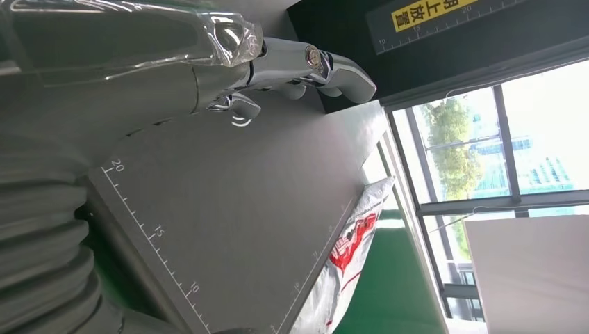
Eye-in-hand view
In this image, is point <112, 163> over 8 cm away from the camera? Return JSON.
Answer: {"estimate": true}
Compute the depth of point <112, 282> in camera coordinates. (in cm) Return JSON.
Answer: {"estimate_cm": 19.1}
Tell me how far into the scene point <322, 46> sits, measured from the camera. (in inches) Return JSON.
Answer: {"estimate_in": 15.9}
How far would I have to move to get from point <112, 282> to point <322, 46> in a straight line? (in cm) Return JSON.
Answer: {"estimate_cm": 35.6}
